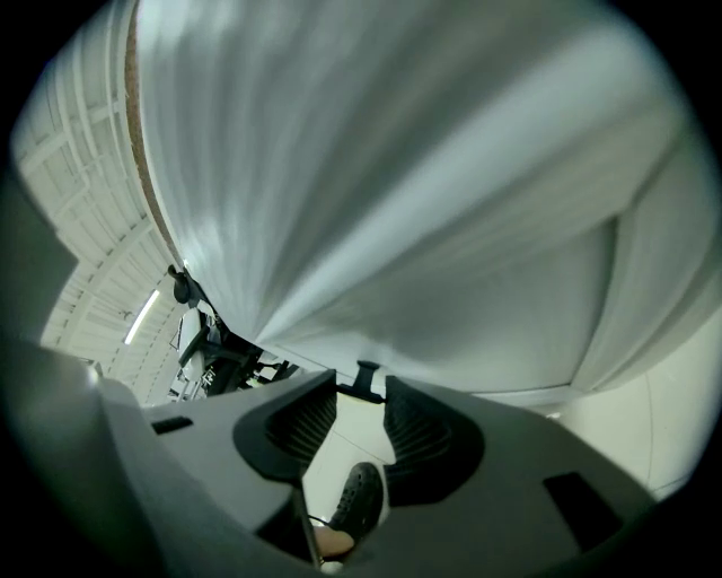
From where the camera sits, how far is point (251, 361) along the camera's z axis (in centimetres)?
83.8

